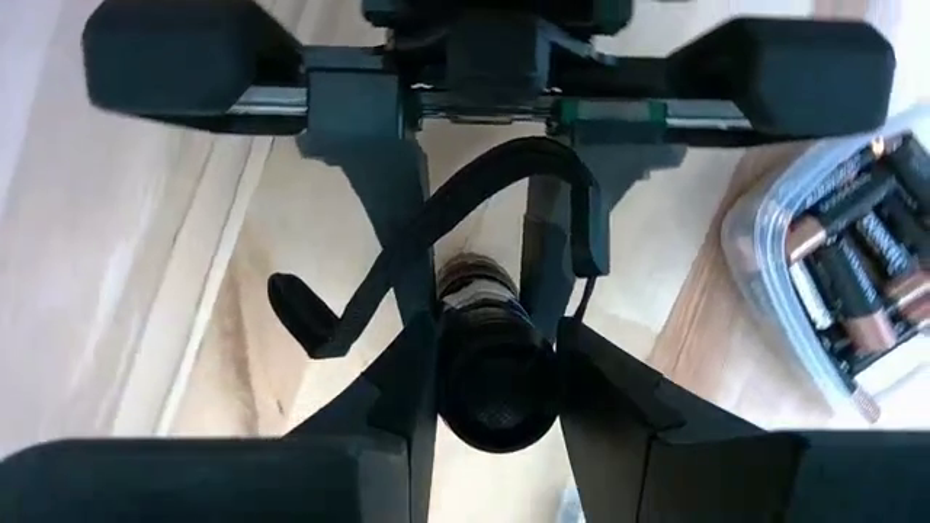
**Question:** Specify the displacement of the fingertips to the dark strap @ (520, 159), resolved along the gripper's left-right, up-down and forward-back axes.
**Answer:** Right by 0.00 m, up by 0.04 m and forward by 0.01 m

